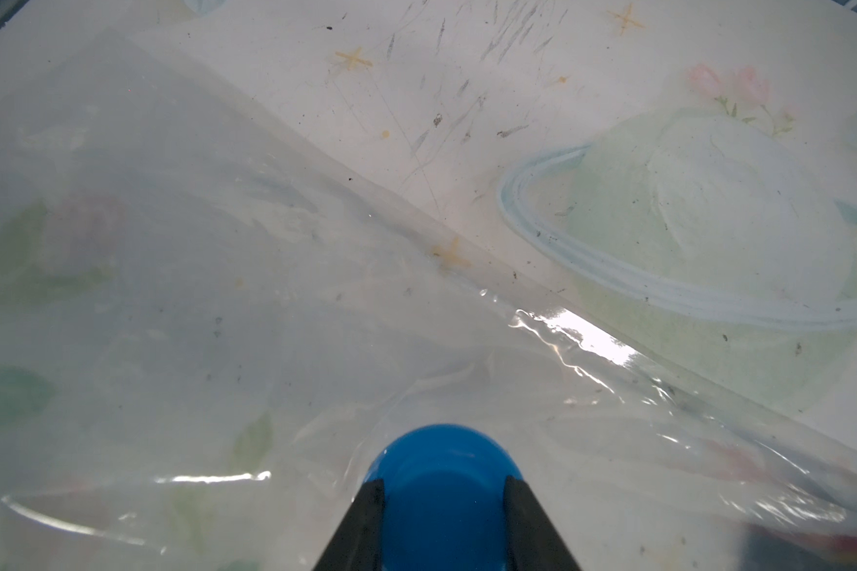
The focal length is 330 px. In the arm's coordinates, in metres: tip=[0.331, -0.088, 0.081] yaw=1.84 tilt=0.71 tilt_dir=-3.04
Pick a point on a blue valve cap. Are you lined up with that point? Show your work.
Blue valve cap: at (444, 464)
Where the gripper would land, going straight down: (443, 481)
Offset right in the picture ~ -0.002 m
Offset up in the picture ~ 0.008 m
Picture right, in the arm's axes = (cos(yaw), sin(yaw)) = (cos(1.84), sin(1.84)) = (-0.266, 0.964)
Picture up, in the arm's axes = (-sin(yaw), cos(yaw)) = (-0.964, -0.266)
Move = offset right * picture right + offset up * picture up = -0.002 * (-0.266, 0.964) + 0.008 * (-0.964, -0.266) = (-0.007, -0.004) m
Goal = tip + move = (0.331, -0.088) + (-0.007, -0.004) = (0.324, -0.092) m
Distance to move = sqrt((-0.007)**2 + (-0.004)**2) = 0.008 m
Lined up (within 0.02 m)? 0.008 < 0.02, so yes
